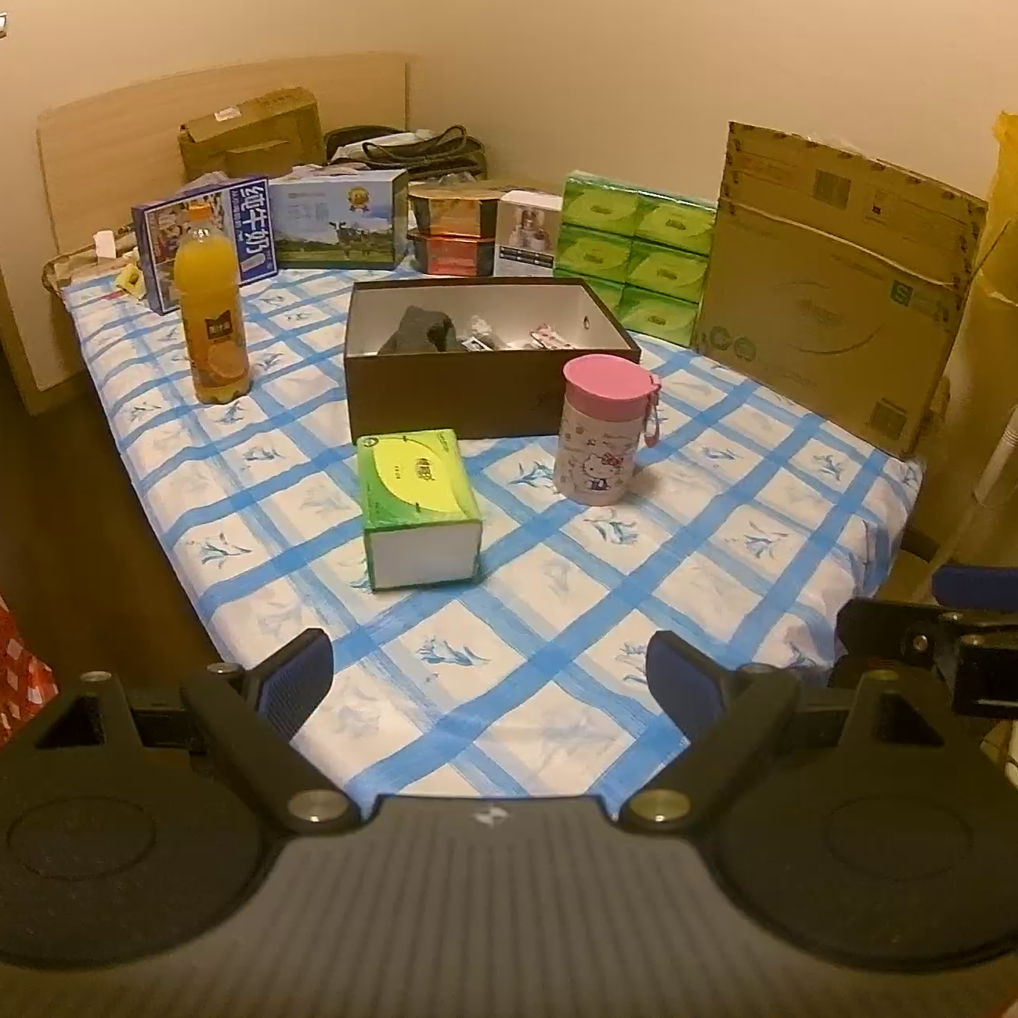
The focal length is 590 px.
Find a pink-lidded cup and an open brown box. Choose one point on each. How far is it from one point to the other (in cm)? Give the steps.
Pink-lidded cup: pixel (601, 427), depth ≈ 56.5 cm
Open brown box: pixel (482, 357), depth ≈ 62.7 cm
Offset across the image ≈ 14.3 cm
Depth offset = 62.7 - 56.5 = 6.2 cm
Total distance = √(offset across the image² + depth offset²) = √(14.3² + 6.2²) = 15.6 cm
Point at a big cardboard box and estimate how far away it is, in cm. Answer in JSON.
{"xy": [834, 283], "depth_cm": 68.2}
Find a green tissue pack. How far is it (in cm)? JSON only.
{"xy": [420, 505], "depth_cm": 48.6}
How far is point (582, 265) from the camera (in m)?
0.953
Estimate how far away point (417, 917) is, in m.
0.043
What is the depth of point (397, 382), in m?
0.633
